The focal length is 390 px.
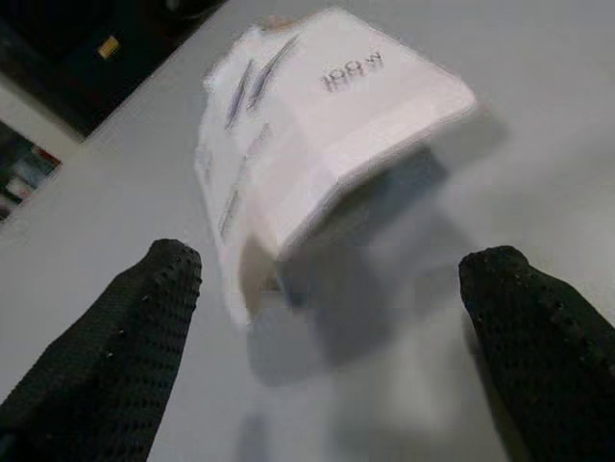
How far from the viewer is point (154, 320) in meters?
0.072

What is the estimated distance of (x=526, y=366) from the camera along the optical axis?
7.3 centimetres

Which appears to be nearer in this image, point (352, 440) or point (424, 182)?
point (352, 440)

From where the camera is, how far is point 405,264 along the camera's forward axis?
0.406 ft

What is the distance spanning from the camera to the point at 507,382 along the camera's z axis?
8.1 centimetres

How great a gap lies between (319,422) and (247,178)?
0.257 feet

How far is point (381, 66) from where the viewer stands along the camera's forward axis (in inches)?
4.47

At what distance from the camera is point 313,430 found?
10.8 cm

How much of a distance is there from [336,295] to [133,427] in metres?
0.078

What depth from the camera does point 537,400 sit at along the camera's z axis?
0.232 feet

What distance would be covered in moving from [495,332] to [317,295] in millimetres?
63

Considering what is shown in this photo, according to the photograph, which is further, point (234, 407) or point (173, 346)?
point (234, 407)

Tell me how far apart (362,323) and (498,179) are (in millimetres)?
62

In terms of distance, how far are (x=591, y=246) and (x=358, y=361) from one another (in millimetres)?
67

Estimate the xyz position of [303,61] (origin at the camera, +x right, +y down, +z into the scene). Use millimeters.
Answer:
(-1, -56, 134)

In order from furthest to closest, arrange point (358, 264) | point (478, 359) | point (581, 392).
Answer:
point (358, 264) > point (478, 359) > point (581, 392)

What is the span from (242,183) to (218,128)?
0.147ft

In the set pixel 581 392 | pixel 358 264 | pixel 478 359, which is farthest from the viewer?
pixel 358 264

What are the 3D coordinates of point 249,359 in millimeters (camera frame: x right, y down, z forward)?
(-19, 46, 134)

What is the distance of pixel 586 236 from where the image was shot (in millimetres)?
98

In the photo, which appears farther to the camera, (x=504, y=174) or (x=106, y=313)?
(x=504, y=174)

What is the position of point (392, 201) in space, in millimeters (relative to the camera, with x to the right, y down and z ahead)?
(32, -9, 141)

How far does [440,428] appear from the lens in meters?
0.091
